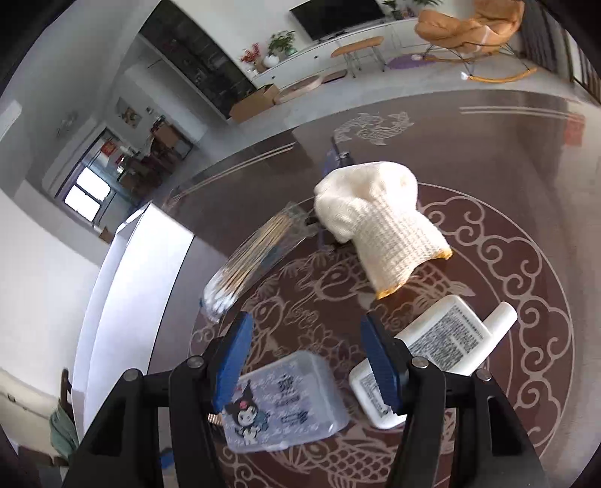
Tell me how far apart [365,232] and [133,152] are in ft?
19.711

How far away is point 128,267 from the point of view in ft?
0.857

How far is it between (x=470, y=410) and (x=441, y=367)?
0.061 metres

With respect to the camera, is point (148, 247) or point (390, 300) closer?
point (390, 300)

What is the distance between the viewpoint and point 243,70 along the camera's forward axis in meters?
2.109

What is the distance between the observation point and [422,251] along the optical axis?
0.126 metres

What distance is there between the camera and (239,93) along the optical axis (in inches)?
98.33

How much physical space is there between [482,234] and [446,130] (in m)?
0.143

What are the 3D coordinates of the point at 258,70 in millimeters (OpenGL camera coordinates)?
(-564, 2350, -2156)

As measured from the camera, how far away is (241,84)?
2.354 m

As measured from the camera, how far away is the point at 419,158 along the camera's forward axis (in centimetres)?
19.8

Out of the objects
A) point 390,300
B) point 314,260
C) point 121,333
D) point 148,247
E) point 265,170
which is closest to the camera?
point 390,300

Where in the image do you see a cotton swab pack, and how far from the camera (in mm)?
(252, 259), 229 mm

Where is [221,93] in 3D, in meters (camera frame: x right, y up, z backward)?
(-1.167, 2.334, -2.522)

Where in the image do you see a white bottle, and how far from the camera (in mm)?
(440,349), 107 mm

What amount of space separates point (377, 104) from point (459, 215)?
0.793ft

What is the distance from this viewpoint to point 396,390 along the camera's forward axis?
63mm

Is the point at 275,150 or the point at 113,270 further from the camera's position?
the point at 113,270

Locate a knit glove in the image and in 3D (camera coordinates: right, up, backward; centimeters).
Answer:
[379,225], at (5.0, 2.1, -14.4)

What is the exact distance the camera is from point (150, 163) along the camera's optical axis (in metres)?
3.393
